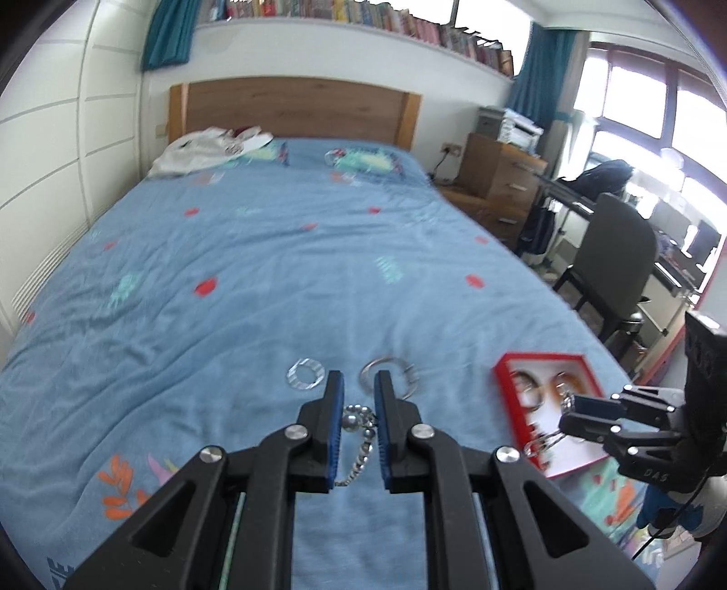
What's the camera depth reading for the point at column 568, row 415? 154mm
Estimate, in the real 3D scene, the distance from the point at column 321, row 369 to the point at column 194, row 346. 177mm
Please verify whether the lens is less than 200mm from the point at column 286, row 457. yes
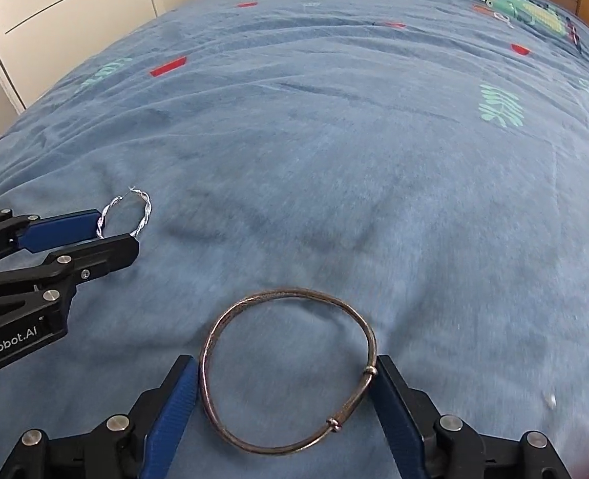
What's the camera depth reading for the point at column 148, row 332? 130mm
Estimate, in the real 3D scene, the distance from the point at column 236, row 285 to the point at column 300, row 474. 84mm
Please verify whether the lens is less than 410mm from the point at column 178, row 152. yes
